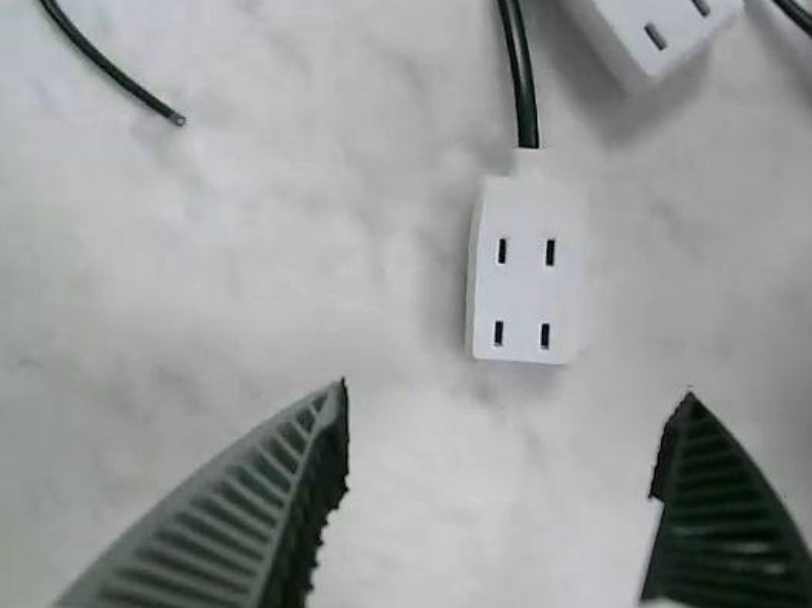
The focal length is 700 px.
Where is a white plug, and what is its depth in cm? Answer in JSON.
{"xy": [528, 229], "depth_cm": 17.8}
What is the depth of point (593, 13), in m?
0.156
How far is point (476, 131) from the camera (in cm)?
17.5
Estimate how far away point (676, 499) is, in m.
0.096
